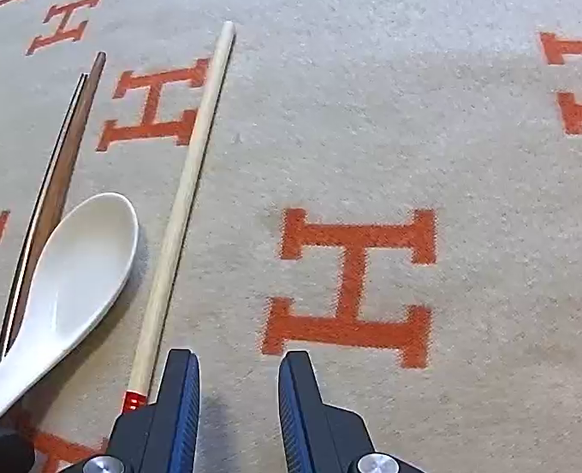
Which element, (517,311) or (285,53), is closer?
(517,311)

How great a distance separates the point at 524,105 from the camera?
15.2 centimetres

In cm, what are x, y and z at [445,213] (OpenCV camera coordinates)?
(4.4, -0.7, 14.6)

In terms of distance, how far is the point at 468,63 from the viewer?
0.166m

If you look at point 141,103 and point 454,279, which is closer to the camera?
point 454,279

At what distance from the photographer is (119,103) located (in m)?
0.214

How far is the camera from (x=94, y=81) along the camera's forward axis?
0.226 metres

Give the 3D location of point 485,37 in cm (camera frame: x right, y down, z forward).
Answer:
(7.0, -7.0, 16.8)

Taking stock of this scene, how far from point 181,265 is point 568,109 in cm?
13.5

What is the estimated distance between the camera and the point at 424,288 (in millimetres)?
138

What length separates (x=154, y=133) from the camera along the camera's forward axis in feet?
0.650

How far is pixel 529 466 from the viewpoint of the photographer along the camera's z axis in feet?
0.357

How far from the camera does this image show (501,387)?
0.120m

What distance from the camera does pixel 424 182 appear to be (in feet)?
0.499

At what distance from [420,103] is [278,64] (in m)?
0.059

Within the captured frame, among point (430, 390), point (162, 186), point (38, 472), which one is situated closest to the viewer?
point (430, 390)

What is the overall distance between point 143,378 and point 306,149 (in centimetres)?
8.9

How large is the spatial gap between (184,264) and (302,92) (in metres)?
0.074

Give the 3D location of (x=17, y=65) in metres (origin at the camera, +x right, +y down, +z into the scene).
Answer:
(-0.158, -0.102, 0.267)

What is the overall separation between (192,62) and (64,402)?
0.472ft

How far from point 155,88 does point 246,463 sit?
0.153 m

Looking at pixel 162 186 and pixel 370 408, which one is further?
pixel 162 186

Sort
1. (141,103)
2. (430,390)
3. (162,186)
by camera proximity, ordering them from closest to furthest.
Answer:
(430,390)
(162,186)
(141,103)
